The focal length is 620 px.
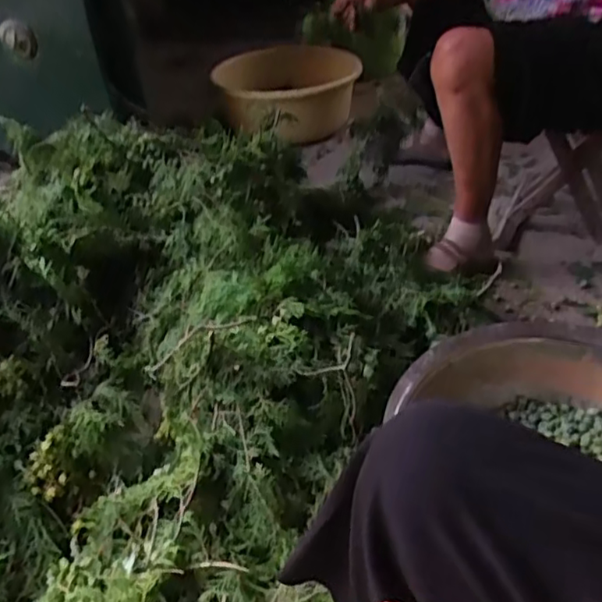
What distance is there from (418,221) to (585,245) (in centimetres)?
34.6

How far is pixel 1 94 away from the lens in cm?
152.8

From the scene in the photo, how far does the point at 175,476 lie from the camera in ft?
2.58

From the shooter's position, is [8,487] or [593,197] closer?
[8,487]

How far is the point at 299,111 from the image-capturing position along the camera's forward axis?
64.94 inches

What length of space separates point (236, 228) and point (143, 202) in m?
0.21

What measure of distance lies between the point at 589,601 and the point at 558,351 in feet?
1.95

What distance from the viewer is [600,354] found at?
86.7 cm

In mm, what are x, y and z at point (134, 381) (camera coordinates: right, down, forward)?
(-257, 125, 961)

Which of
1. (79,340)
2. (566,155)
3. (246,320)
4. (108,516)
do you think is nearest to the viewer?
(108,516)

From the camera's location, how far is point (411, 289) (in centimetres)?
98.6

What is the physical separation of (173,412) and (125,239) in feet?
1.15

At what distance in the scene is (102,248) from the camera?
3.492 feet

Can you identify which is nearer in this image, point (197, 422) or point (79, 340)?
point (197, 422)

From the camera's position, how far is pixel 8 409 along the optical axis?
0.87 metres

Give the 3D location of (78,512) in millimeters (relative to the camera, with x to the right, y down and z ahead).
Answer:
(-290, 276, 811)

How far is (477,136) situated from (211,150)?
50.4 cm

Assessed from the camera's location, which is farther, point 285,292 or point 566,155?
point 566,155

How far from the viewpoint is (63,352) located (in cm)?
96.2

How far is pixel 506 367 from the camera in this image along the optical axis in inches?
35.43

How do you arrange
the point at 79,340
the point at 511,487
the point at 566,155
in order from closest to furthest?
the point at 511,487
the point at 79,340
the point at 566,155

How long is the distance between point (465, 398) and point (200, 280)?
0.45m

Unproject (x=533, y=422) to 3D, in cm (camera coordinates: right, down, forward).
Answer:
(33.4, 17.4, 89.3)
